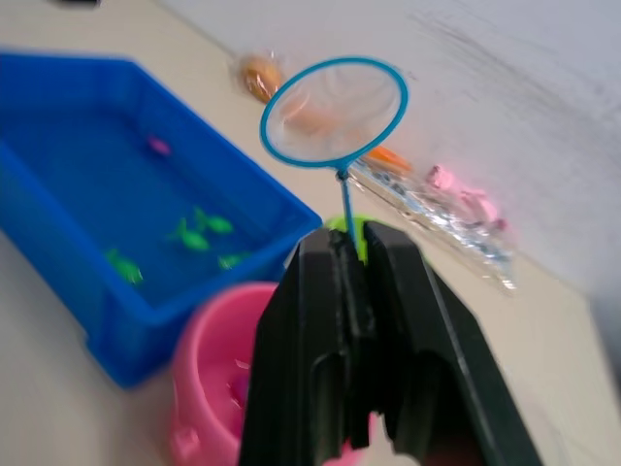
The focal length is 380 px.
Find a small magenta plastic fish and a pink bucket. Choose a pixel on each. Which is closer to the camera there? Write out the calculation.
Small magenta plastic fish: at (192, 240), depth ≈ 33.3 cm
Pink bucket: at (195, 432), depth ≈ 18.5 cm
Compare the depths: 18.5 < 33.3
Closer to the camera: pink bucket
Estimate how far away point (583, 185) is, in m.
0.64
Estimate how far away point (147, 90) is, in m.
0.40
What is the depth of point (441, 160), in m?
0.72
